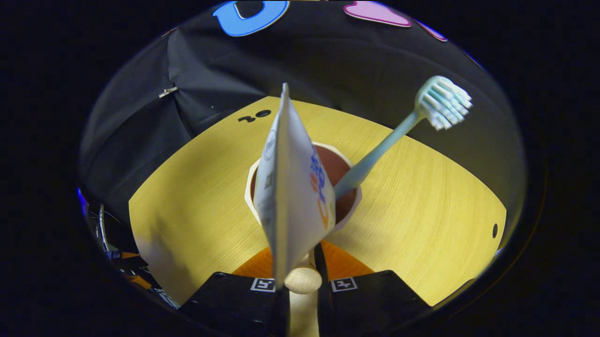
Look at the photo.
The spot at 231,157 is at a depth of 34cm.
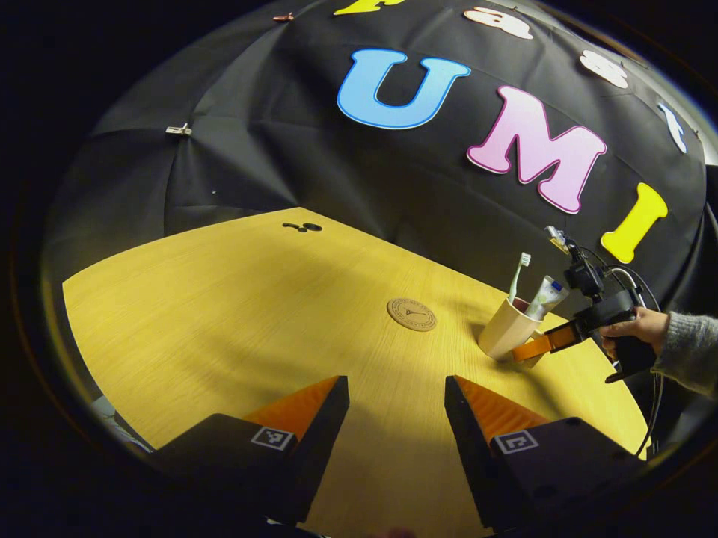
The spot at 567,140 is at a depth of 35cm.
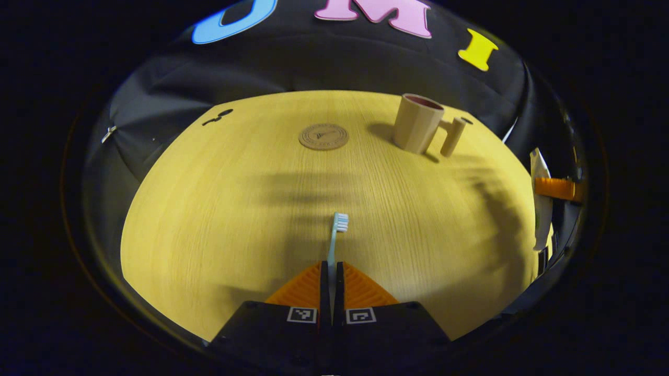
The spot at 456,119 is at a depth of 17cm.
